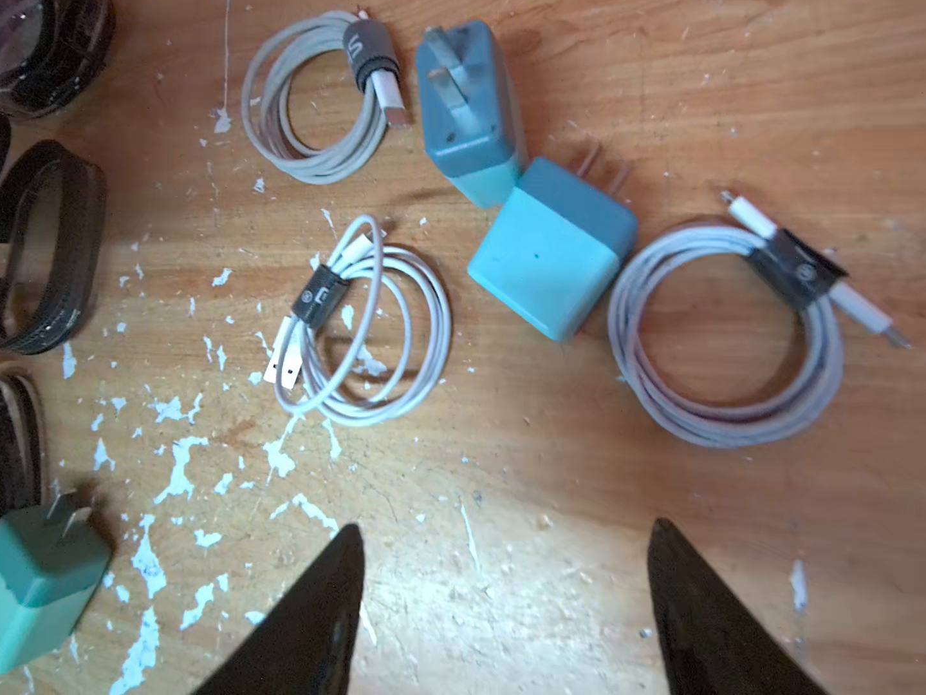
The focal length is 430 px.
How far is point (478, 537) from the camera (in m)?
0.157
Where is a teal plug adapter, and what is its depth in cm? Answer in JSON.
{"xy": [563, 234], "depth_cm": 13.7}
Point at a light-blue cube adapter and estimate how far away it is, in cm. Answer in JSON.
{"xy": [468, 100], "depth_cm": 13.2}
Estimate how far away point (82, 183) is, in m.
0.226
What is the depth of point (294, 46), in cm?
20.4
